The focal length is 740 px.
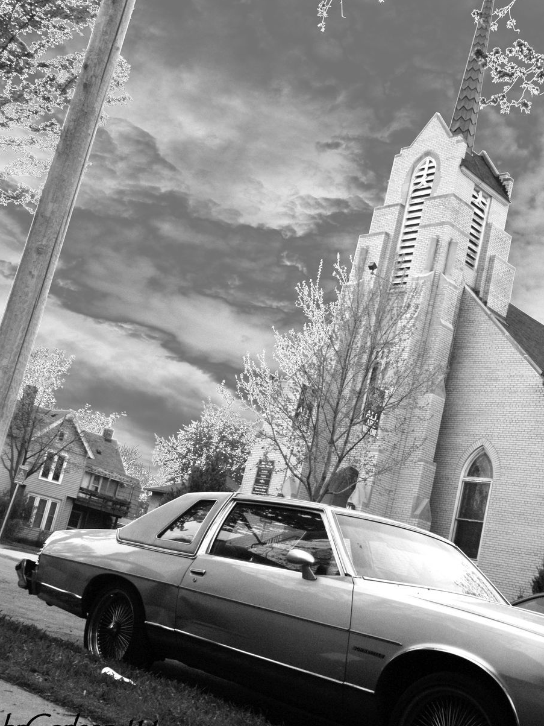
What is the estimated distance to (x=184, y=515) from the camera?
19.4 feet

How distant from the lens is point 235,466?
2152 inches

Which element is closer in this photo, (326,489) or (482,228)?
(326,489)

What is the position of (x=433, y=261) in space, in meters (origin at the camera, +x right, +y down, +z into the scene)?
(5.81, -3.63, 26.46)

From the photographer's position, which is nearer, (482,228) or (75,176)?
(75,176)

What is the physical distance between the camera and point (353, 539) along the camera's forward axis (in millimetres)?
4910

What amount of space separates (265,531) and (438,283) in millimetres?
22023

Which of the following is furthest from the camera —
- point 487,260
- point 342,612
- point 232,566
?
point 487,260

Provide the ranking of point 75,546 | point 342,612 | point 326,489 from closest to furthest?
point 342,612 → point 75,546 → point 326,489

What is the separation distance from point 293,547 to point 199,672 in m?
2.06

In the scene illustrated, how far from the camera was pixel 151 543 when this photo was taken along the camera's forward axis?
584cm

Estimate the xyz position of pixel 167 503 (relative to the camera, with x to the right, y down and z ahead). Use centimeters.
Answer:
(-88, 119, 624)

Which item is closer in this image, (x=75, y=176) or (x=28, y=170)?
(x=75, y=176)

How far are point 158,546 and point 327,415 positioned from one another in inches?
587

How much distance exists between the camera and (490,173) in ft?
104

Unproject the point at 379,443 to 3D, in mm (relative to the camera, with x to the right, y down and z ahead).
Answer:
(3472, 2590, 23634)

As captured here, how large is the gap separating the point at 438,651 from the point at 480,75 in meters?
39.1

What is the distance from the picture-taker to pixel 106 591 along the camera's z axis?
5.87 meters

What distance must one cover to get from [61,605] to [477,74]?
3847 centimetres

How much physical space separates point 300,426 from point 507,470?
7.36 m

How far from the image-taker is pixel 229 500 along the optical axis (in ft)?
18.6

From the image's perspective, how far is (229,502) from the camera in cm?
567

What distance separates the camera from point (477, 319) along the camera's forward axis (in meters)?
26.0
